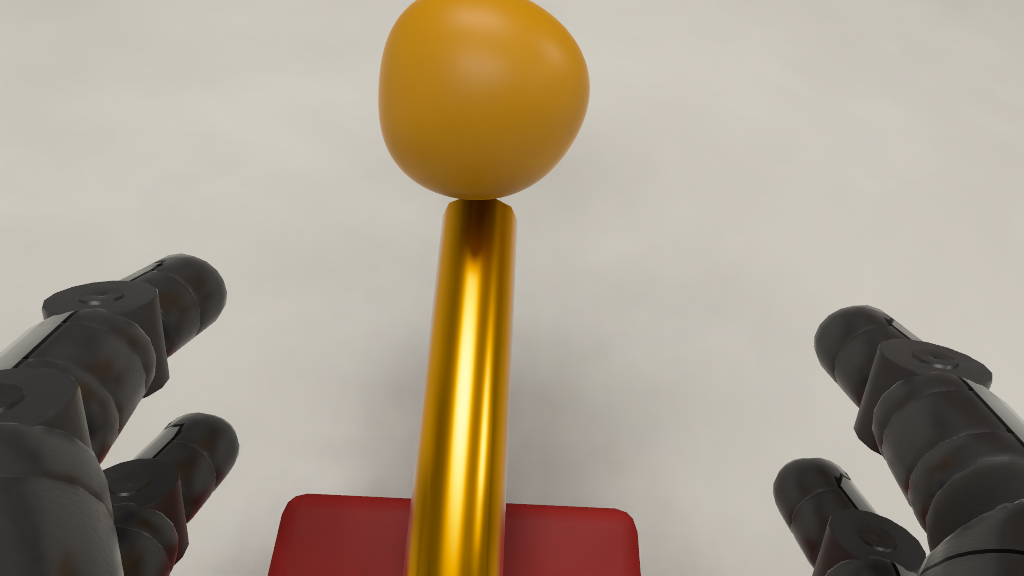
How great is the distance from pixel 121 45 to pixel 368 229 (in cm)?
18.8

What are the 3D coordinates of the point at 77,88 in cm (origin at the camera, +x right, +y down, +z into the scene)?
(-21.7, -9.9, 31.1)

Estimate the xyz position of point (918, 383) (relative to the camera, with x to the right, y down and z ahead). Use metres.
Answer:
(0.062, 0.015, 0.095)

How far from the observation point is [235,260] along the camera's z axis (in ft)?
0.848

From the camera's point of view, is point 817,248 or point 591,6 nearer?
point 817,248

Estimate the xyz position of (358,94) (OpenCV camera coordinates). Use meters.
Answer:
(-0.079, -0.099, 0.320)

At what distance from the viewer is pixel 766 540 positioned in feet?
0.681

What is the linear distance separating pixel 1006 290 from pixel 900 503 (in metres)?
0.122

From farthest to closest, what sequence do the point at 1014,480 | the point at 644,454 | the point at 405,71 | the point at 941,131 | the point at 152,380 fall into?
the point at 941,131, the point at 644,454, the point at 405,71, the point at 152,380, the point at 1014,480

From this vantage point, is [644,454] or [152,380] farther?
[644,454]

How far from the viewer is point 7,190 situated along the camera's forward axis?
27.3 centimetres

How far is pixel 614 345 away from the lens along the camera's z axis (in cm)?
24.6

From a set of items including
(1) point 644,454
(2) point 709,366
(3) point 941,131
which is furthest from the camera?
(3) point 941,131

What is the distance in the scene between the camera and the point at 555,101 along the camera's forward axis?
12.8 centimetres

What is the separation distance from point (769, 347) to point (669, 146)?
0.115 metres

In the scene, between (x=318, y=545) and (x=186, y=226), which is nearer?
(x=318, y=545)

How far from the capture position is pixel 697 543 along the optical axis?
206 mm

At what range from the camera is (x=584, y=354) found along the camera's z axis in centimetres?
24.3

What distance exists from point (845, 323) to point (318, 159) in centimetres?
24.2

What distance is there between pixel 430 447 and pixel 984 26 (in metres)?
0.448

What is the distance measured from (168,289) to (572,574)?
0.107m

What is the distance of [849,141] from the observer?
32.1cm

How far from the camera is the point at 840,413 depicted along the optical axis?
0.770 feet
